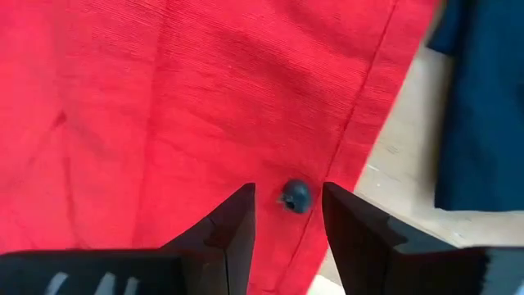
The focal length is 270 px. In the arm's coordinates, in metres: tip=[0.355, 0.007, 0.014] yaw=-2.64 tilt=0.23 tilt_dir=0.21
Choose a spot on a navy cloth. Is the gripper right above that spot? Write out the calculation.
Navy cloth: at (480, 106)
Spot straight below the gripper: (296, 180)
Gap right in the picture ≈ 0.070 m
Gap up in the picture ≈ 0.034 m
Picture right, in the arm's axes = (cos(yaw), sin(yaw)) = (cos(-2.64), sin(-2.64)) = (-0.877, -0.481)
Picture up, in the arm's axes = (-sin(yaw), cos(yaw)) = (0.481, -0.877)
Move = gap right × picture right + gap up × picture up = 0.070 × (-0.877, -0.481) + 0.034 × (0.481, -0.877) = (-0.045, -0.063) m
Target = tip + move = (0.355, 0.007) + (-0.045, -0.063) = (0.310, -0.056) m
Length of the move = √((-0.045)² + (-0.063)²) = 0.077 m
Lined up (within 0.02 m)? 0.077 ≥ 0.02, so no
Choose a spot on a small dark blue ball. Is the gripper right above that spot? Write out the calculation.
Small dark blue ball: at (295, 195)
Spot straight below the gripper: (296, 180)
Gap right in the picture ≈ 0.001 m
Gap up in the picture ≈ -0.007 m
Picture right, in the arm's axes = (cos(yaw), sin(yaw)) = (cos(-2.64), sin(-2.64)) = (-0.877, -0.481)
Picture up, in the arm's axes = (-sin(yaw), cos(yaw)) = (0.481, -0.877)
Move = gap right × picture right + gap up × picture up = 0.001 × (-0.877, -0.481) + (-0.007) × (0.481, -0.877) = (-0.004, 0.006) m
Target = tip + move = (0.355, 0.007) + (-0.004, 0.006) = (0.351, 0.013) m
Length of the move = √((-0.004)² + 0.006²) = 0.007 m
Lined up (within 0.02 m)? 0.007 < 0.02, so yes
